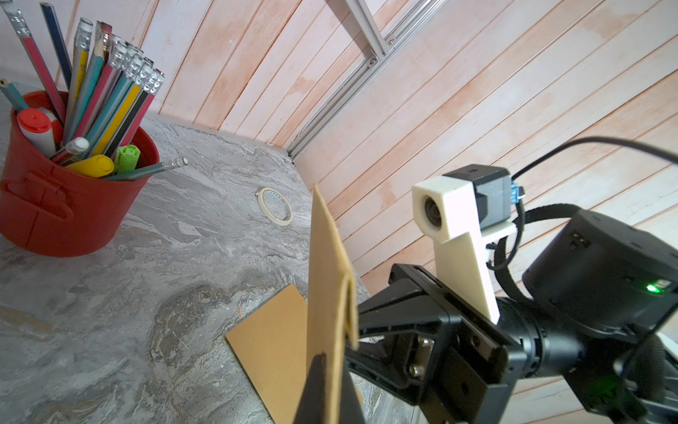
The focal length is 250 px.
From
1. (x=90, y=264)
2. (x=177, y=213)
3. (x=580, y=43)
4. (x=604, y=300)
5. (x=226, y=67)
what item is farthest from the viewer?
(x=580, y=43)

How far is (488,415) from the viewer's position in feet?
0.462

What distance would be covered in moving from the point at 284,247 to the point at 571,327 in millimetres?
428

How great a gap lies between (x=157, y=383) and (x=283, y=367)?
0.158m

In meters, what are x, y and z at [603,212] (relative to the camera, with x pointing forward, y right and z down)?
(0.561, 0.562, 0.001)

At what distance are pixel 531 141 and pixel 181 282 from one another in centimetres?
74.0

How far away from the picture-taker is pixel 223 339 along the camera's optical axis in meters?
0.309

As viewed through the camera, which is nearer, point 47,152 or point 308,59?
point 47,152

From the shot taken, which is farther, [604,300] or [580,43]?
[580,43]

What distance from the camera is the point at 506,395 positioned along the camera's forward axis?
0.139 meters

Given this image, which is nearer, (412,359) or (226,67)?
(412,359)

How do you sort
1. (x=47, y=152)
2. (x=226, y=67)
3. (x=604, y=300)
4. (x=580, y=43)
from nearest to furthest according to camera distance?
(x=604, y=300)
(x=47, y=152)
(x=226, y=67)
(x=580, y=43)

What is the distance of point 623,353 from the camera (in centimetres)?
16.4

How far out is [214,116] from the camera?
0.550 metres

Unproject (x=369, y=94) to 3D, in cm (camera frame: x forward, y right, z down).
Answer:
(73.7, 8.6, -31.4)

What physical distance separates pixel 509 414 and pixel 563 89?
0.725 m

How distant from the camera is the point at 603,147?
21.81 inches

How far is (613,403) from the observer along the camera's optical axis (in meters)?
0.175

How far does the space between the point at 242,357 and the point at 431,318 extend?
266mm

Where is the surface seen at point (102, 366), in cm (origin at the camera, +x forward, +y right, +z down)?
(21.3, -21.4, 13.0)

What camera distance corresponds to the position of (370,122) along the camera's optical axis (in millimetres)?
744

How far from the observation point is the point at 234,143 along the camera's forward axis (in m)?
0.574

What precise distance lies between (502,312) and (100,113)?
342 mm
